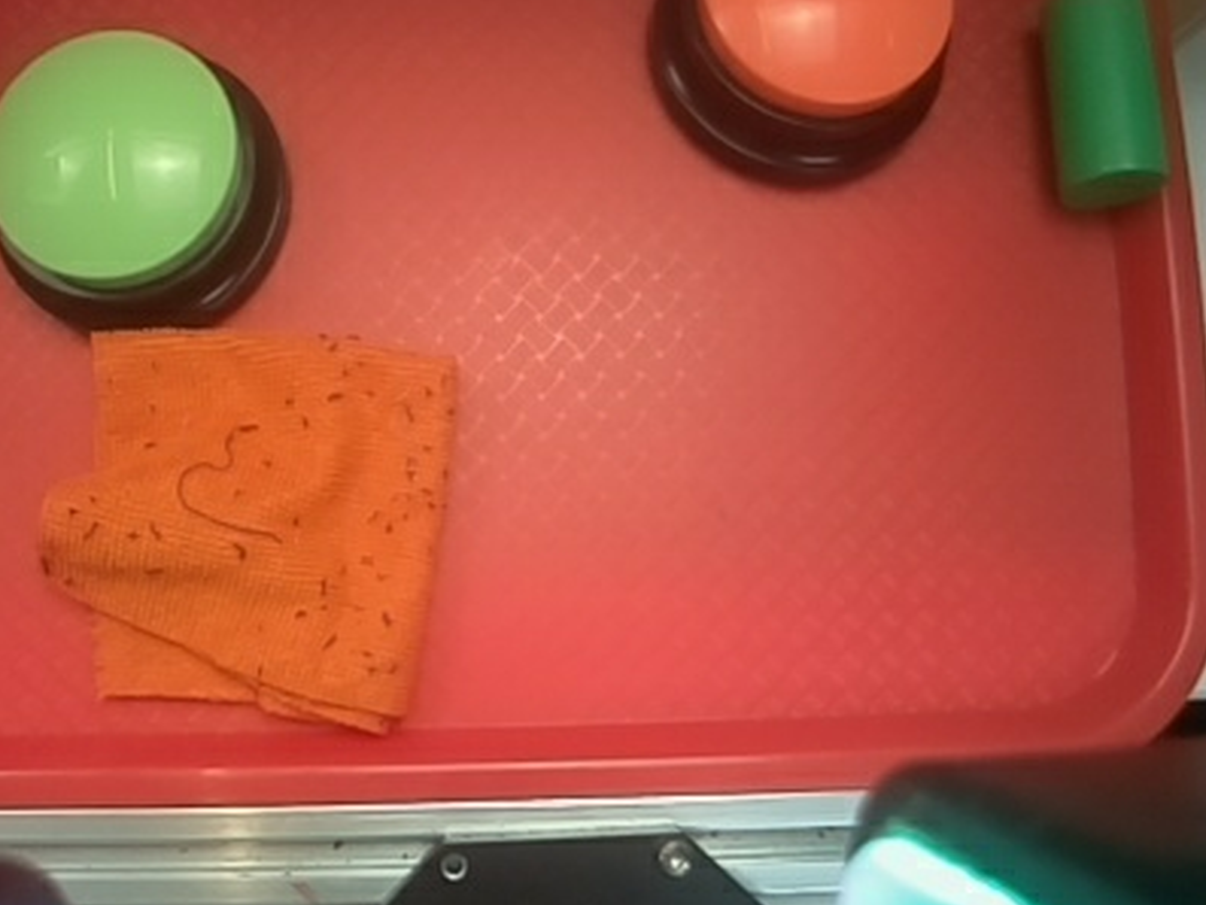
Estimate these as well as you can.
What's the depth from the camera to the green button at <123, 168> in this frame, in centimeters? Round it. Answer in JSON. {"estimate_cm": 26}
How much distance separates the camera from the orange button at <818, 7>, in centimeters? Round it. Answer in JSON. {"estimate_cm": 26}
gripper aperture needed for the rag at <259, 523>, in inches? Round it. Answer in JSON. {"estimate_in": 4}
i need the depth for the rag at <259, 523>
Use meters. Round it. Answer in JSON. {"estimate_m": 0.26}
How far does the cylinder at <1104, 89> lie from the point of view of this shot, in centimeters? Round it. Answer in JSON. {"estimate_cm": 28}
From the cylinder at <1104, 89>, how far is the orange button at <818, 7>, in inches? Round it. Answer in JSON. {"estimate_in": 4}
